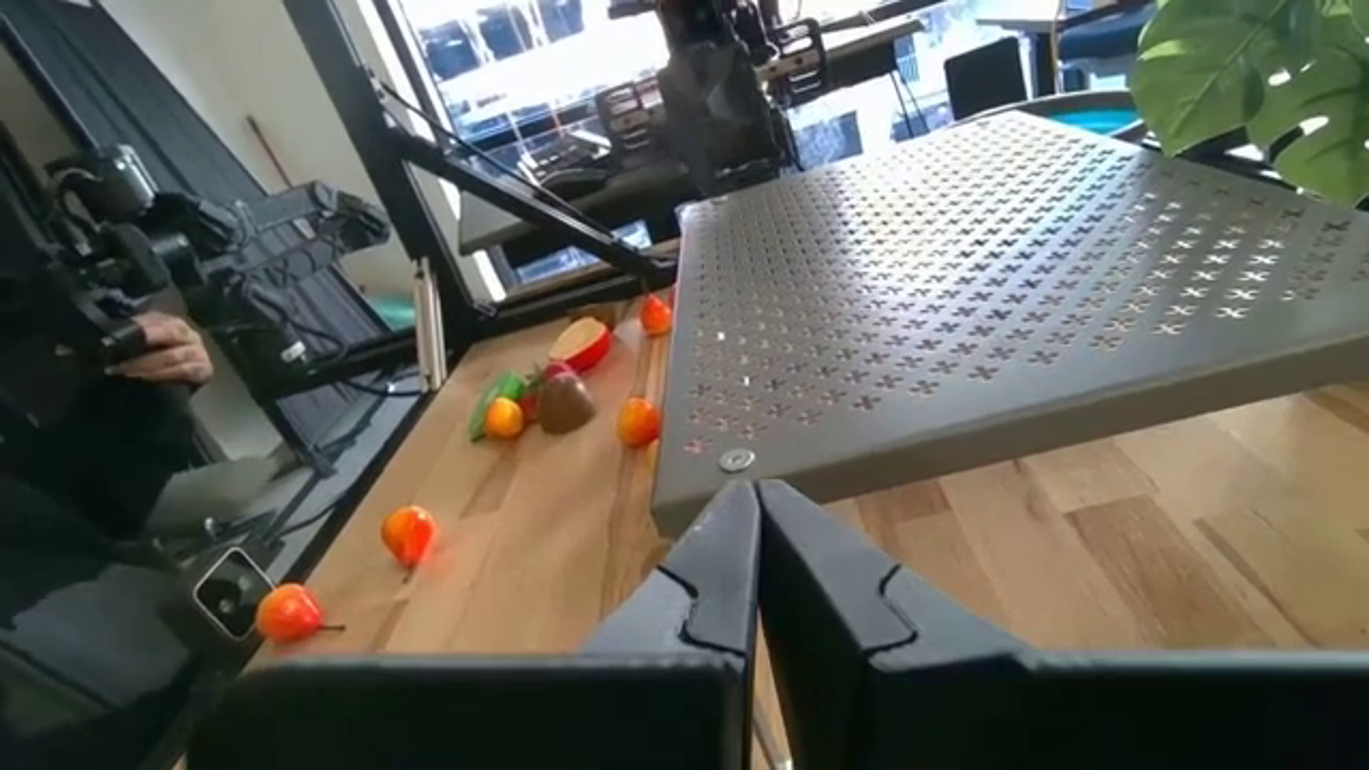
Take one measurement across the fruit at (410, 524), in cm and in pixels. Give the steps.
Actual span ≈ 3.1 cm
Endpoints: (396, 554), (419, 508)
Span in the image = √((419 − 396)² + (554 − 508)²) = 51 px
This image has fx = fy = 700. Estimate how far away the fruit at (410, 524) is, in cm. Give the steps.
Distance = focal length × actual span ÷ span in the image = 700 × 3.1 ÷ 51 = 42.5 cm
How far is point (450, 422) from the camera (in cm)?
62.4
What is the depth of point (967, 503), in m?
0.34
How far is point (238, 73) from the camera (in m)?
3.11
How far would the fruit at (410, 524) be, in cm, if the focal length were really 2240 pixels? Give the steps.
Distance = focal length × actual span ÷ span in the image = 2240 × 3.1 ÷ 51 = 136.2 cm
